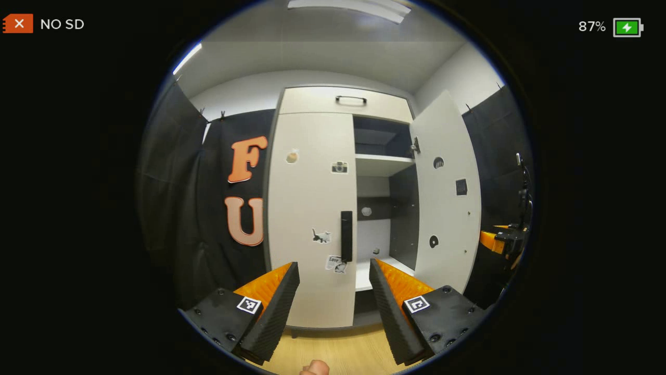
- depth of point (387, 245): 71.8 cm
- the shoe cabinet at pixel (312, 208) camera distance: 51.6 cm
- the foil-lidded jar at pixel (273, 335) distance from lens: not in view
